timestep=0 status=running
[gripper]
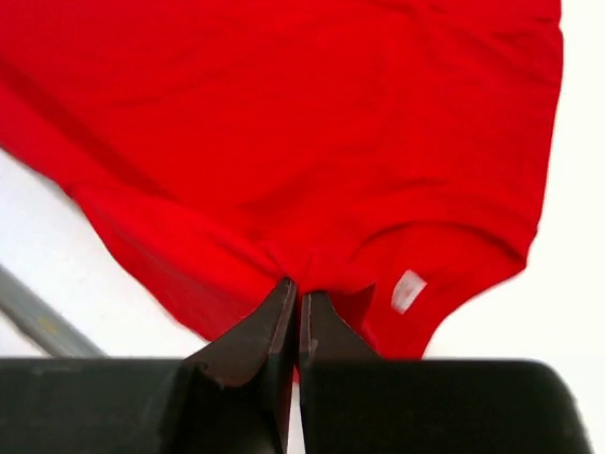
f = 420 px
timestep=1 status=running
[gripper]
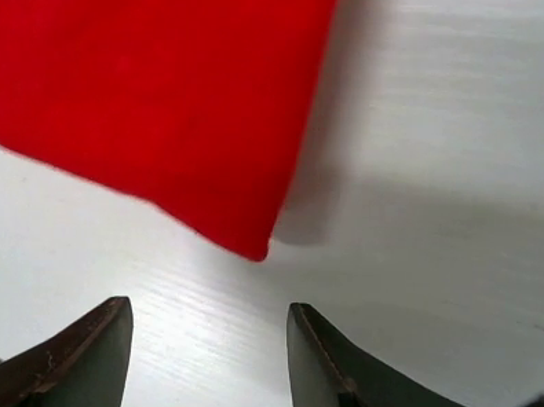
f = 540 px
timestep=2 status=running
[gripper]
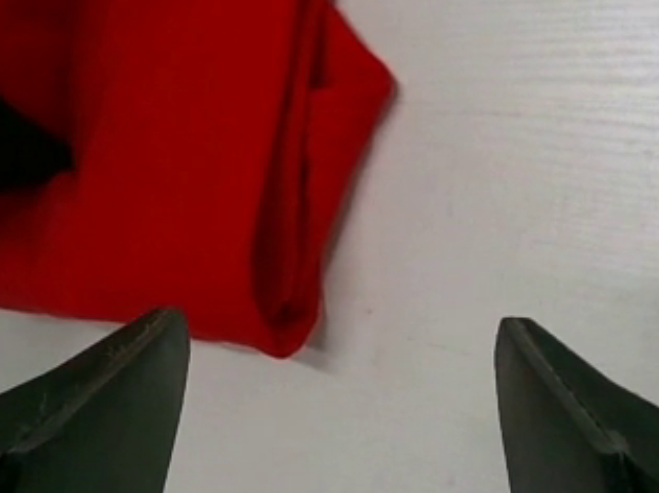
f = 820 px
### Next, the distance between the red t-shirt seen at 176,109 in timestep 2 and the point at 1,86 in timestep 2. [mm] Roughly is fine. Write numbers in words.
one hundred thirty-three millimetres

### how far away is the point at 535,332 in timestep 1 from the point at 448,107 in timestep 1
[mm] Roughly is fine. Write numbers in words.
sixty millimetres

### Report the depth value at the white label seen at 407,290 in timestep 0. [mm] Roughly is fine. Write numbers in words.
three hundred five millimetres

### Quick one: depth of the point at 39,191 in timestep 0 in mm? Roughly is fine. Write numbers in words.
three hundred ninety-eight millimetres

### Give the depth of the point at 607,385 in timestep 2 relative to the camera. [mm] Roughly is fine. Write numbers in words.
one hundred eight millimetres

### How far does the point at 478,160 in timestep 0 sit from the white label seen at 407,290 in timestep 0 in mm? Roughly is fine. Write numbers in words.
one hundred ten millimetres

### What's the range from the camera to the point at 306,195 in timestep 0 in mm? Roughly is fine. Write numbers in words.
three hundred thirty-six millimetres

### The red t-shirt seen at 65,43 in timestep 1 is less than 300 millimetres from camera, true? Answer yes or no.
yes

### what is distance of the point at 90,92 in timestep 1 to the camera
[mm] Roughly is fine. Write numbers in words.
one hundred fifty-three millimetres

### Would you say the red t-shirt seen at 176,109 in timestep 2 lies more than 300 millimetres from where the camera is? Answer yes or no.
yes

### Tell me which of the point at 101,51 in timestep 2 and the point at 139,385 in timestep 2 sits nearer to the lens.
the point at 139,385 in timestep 2

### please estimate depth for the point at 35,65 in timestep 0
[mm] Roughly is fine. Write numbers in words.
four hundred sixteen millimetres

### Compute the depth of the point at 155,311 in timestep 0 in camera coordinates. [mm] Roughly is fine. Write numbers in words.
three hundred fifty-five millimetres

